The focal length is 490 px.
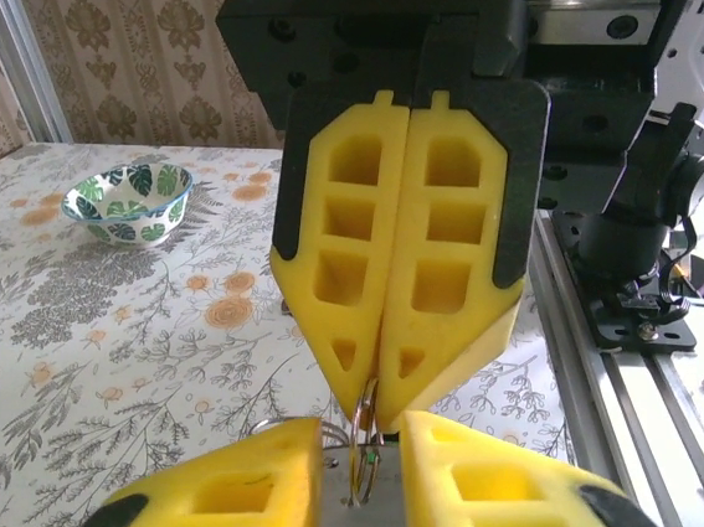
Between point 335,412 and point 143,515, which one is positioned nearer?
point 143,515

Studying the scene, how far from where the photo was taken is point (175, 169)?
1.684 feet

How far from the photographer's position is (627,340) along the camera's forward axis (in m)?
0.353

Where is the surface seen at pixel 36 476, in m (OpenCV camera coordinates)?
(-0.189, 0.128, 0.287)

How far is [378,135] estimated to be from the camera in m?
0.096

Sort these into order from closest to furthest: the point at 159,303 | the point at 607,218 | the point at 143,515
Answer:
the point at 143,515
the point at 607,218
the point at 159,303

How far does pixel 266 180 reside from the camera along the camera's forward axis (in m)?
0.605

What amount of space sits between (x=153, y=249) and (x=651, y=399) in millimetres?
444

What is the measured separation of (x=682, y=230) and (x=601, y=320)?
0.527 feet

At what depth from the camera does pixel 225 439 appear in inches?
12.02

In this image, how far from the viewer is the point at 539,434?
30.2 centimetres

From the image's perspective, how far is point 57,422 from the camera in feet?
1.045

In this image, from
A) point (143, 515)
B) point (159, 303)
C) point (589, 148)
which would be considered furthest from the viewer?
point (159, 303)

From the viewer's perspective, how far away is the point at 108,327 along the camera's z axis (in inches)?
15.44

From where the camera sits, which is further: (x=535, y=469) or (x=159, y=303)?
(x=159, y=303)

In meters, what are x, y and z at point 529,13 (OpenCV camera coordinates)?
(0.037, -0.053, 0.101)

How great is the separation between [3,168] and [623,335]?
0.775m

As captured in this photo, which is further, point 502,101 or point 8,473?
point 8,473

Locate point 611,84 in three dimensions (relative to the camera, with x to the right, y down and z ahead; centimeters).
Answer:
(6.1, -4.2, 11.2)

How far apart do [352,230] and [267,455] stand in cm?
4.7

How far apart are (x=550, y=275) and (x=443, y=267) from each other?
378 millimetres

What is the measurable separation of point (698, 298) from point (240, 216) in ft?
1.458

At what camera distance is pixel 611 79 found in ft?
0.370
